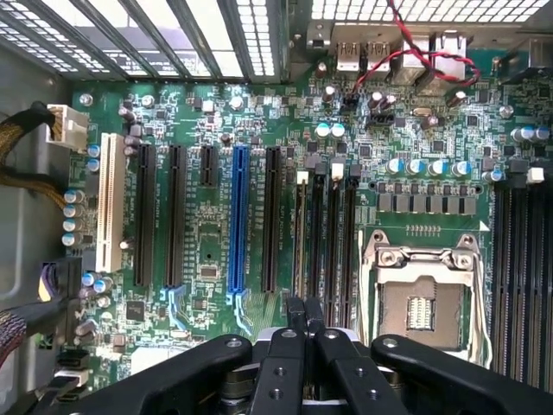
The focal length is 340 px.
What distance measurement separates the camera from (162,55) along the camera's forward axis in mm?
189

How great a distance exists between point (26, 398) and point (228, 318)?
13.8 cm

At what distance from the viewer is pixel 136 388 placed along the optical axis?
0.079 m

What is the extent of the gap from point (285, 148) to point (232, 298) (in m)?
0.099

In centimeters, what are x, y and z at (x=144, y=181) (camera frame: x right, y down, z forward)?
(-8.2, -1.8, 21.3)

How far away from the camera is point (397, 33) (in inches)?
7.35

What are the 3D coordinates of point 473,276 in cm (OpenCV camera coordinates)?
(12.1, 4.0, 20.6)

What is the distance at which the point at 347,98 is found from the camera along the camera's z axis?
19.9 cm

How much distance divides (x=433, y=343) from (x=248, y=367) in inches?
6.20

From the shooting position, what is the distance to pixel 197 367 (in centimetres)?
8.9

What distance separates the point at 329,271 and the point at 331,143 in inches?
3.18

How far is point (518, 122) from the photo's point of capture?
0.212 m

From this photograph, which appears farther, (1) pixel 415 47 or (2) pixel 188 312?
(2) pixel 188 312

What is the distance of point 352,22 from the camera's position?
181 mm

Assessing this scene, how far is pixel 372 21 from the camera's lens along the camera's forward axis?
7.10 inches

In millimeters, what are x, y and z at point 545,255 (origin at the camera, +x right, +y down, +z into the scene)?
(167, 27, 208)

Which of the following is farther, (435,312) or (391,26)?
(435,312)

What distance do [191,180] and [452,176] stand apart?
0.166m

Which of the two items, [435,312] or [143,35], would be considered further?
[435,312]

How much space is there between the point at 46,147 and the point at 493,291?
0.295 meters

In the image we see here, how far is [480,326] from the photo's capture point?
0.210 m
